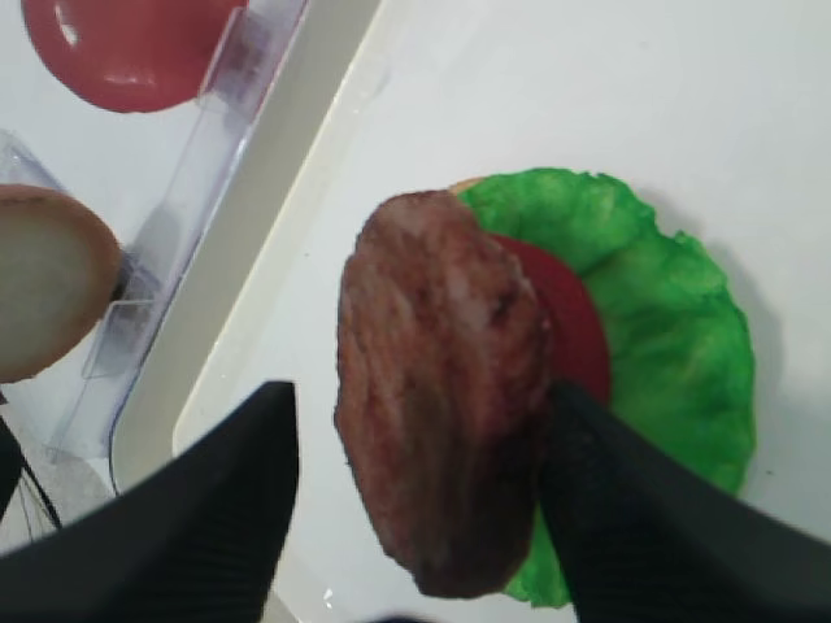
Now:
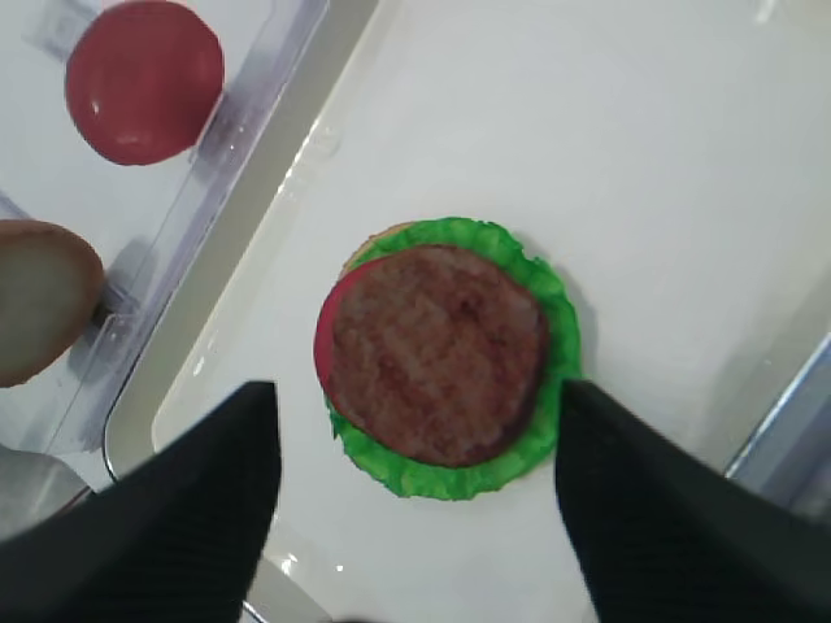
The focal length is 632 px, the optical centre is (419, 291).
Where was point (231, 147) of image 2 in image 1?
[258, 86]
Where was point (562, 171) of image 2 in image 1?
[726, 91]
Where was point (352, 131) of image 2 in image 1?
[407, 53]
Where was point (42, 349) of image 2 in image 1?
[49, 339]
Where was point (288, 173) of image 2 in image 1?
[328, 114]
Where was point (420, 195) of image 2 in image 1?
[498, 139]
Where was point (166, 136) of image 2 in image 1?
[172, 72]
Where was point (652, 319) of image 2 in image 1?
out of view
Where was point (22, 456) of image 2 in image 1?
[54, 453]
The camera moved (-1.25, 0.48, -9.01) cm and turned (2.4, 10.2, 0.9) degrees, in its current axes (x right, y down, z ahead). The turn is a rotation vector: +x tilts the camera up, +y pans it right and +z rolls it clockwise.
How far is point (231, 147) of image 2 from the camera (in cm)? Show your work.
Match in image 1: (258, 86)
Lens distortion: small
Without the rotation = (258, 86) rotated by (-2.4, -10.2, -0.9) degrees = (131, 106)
Parallax in x = 131 - 231 = -100 px
Pixels from centre = 131 - 419 = -288 px
Depth = (focal length · move right - pixels from centre · move ahead) / parallax = (632 · (-1.25) - (-288) · (-9.01)) / (-100) = (-790 - 2594.88) / (-100) = -3384.88 / (-100) = 33.8 cm
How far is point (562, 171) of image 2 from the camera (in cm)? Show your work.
Match in image 1: (726, 91)
Lens distortion: small
Without the rotation = (726, 91) rotated by (-2.4, -10.2, -0.9) degrees = (591, 128)
Parallax in y = 128 - 171 = -43 px
Pixels from centre = 128 - 291 = -163 px
Depth = (focal length · move down - pixels from centre · move ahead) / parallax = (632 · 0.48 - (-163) · (-9.01)) / (-43) = (303.36 - 1468.63) / (-43) = -1165.27 / (-43) = 27.1 cm
